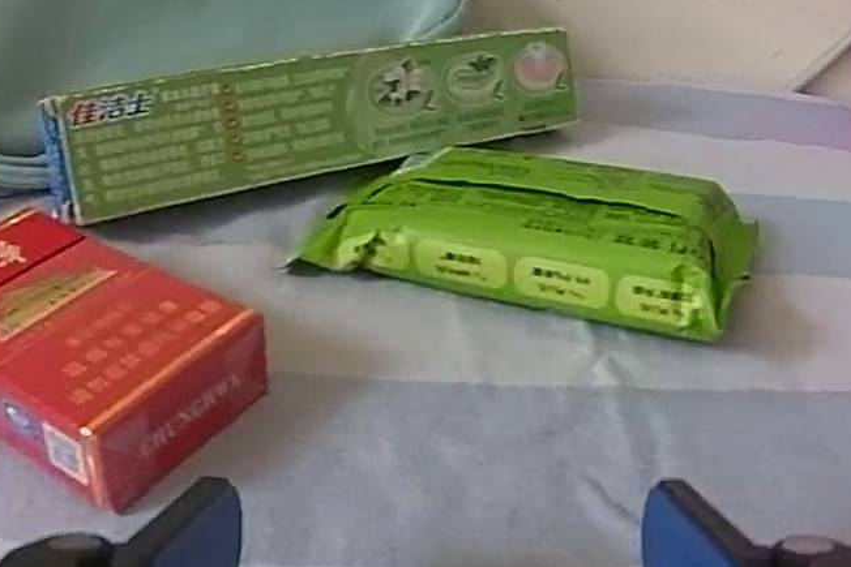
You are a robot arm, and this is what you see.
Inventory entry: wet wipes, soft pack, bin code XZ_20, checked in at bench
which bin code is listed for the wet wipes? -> The wet wipes are listed under bin code XZ_20.
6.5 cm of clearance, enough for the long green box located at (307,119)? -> yes
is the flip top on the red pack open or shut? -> shut
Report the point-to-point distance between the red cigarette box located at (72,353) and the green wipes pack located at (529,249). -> Looks like 11.9 cm.
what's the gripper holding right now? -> nothing, the jaws are empty
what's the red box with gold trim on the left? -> a Chunghwa cigarette pack
